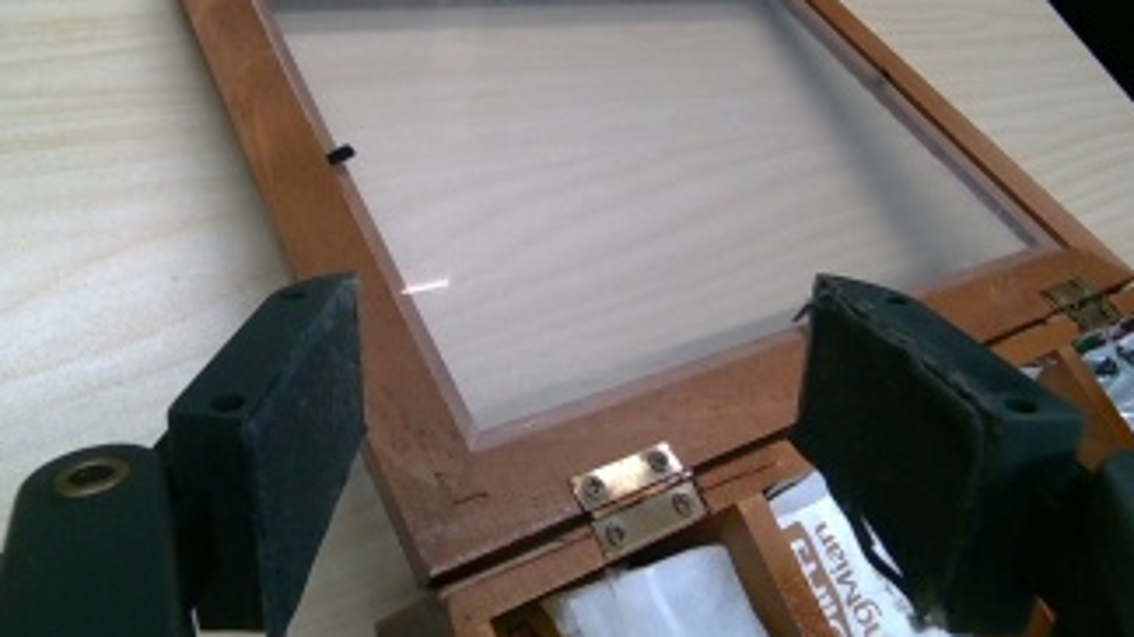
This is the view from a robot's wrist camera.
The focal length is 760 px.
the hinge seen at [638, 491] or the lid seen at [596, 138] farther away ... lid
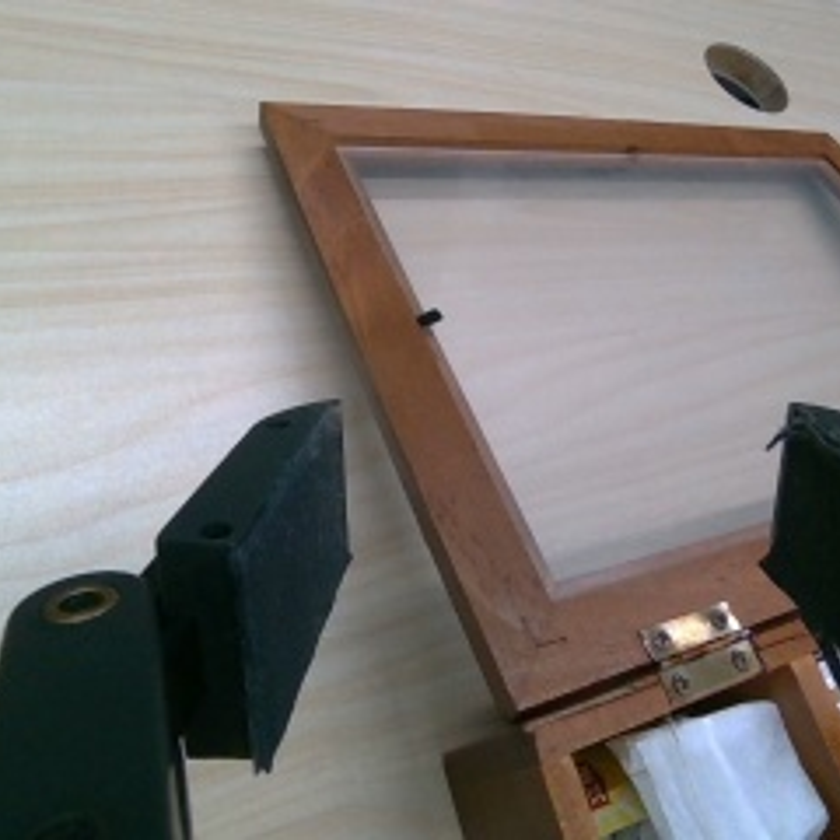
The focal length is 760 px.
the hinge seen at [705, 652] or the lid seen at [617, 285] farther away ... lid
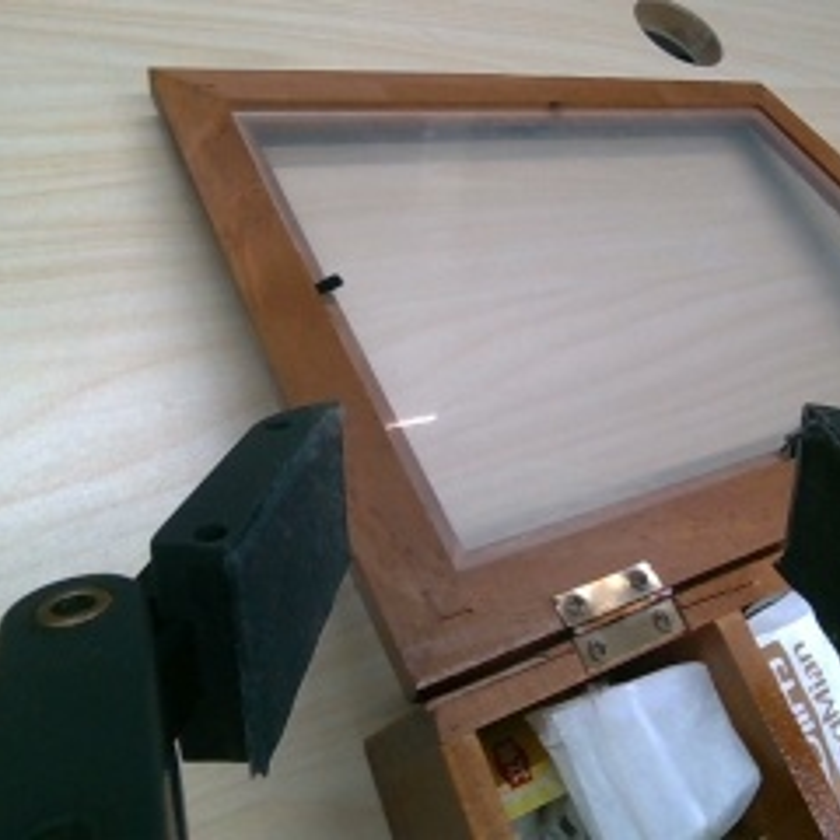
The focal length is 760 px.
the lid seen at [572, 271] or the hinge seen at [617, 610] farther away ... lid
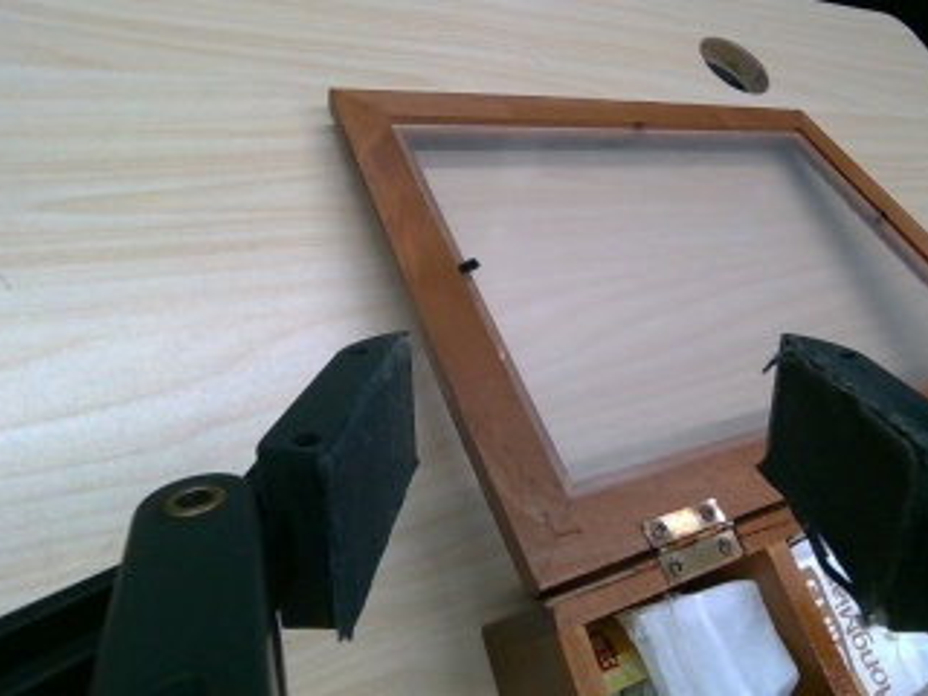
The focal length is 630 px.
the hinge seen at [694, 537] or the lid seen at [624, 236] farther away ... lid
